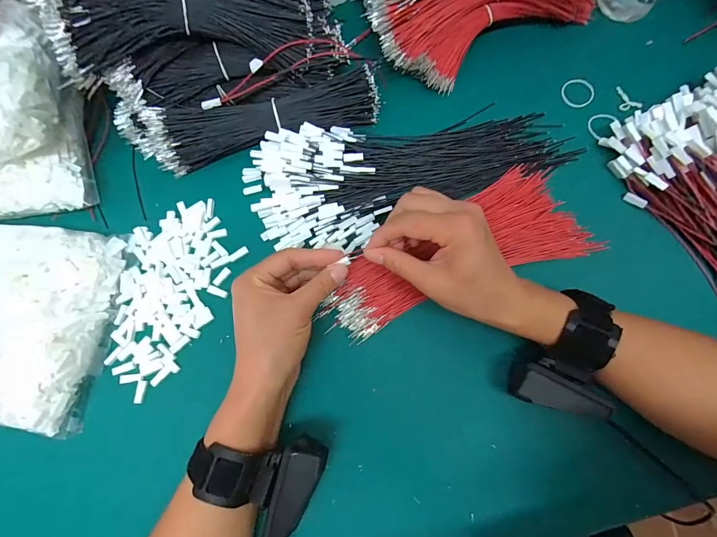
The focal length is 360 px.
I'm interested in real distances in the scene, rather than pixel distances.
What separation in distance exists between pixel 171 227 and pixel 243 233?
0.246 feet

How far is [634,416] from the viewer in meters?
0.273

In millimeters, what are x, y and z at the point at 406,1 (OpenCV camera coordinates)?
(47, -260, 350)

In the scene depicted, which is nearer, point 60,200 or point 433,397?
point 433,397

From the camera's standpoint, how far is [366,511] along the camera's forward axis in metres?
0.284

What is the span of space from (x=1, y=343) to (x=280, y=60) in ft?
1.151

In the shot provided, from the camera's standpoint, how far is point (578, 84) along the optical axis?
0.383 meters

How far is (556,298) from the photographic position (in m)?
0.268

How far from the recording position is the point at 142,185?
393 mm

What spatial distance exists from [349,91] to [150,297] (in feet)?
0.937

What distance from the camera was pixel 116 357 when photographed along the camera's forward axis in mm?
329

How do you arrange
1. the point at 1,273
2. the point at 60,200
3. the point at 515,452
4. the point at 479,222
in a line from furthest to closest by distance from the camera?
the point at 60,200, the point at 1,273, the point at 515,452, the point at 479,222

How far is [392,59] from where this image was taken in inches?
14.94

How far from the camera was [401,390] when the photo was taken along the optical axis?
309 millimetres

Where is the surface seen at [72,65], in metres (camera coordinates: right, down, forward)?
(-0.257, -0.183, 0.329)

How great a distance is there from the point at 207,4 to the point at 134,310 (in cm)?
29.8

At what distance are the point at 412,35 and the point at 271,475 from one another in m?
0.421

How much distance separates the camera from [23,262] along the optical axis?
32.4 centimetres

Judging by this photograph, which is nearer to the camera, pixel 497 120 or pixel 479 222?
pixel 479 222

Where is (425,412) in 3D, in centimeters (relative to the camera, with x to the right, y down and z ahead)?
(5.8, 12.3, 30.2)

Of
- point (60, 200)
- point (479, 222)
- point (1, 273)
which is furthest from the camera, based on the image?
point (60, 200)

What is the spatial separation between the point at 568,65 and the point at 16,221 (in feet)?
2.057
